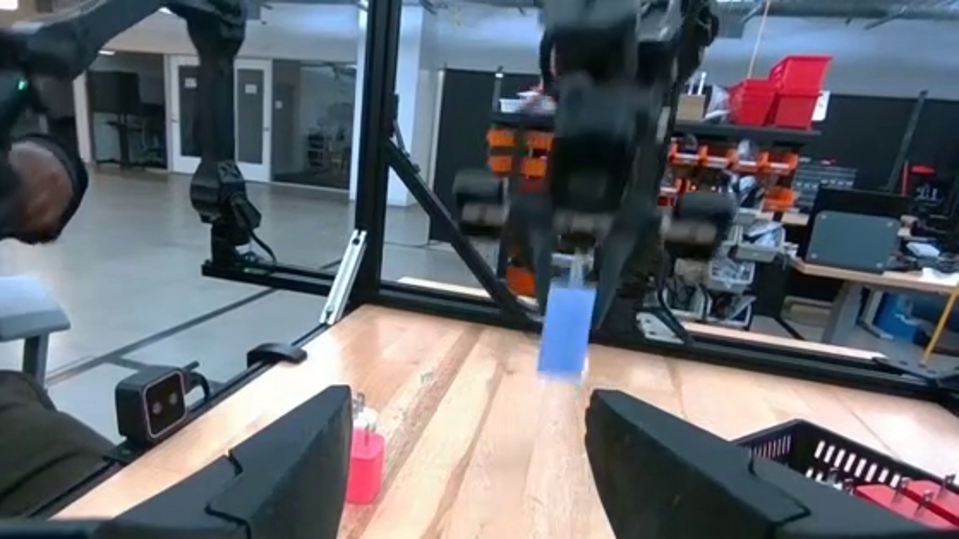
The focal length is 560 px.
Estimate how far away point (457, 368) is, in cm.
63.1
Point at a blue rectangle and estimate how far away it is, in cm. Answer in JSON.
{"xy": [568, 320], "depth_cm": 33.2}
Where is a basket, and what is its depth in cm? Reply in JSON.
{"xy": [805, 447], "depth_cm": 41.4}
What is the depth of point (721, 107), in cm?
193.8
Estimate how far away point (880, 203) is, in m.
1.666
